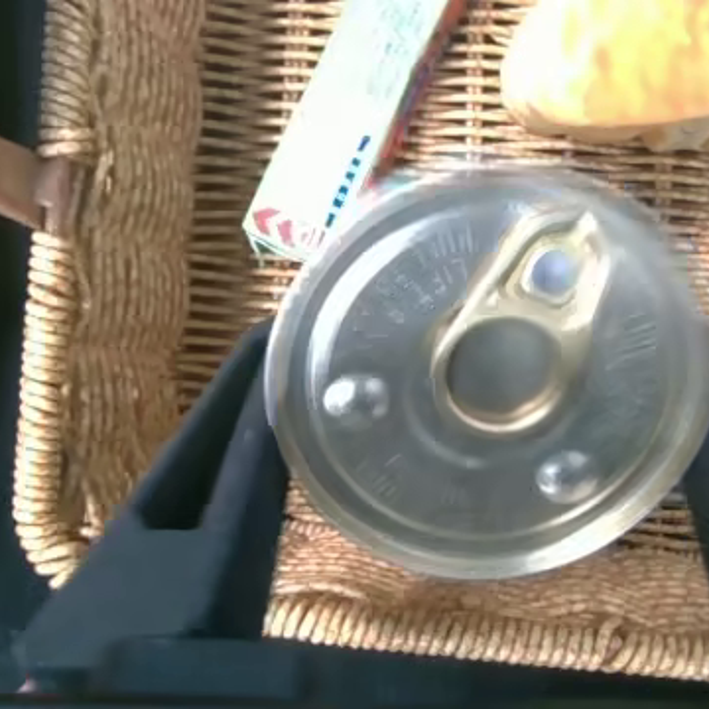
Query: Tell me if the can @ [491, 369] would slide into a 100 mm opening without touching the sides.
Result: yes
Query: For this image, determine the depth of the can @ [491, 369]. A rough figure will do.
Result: Its depth is about 4 in.
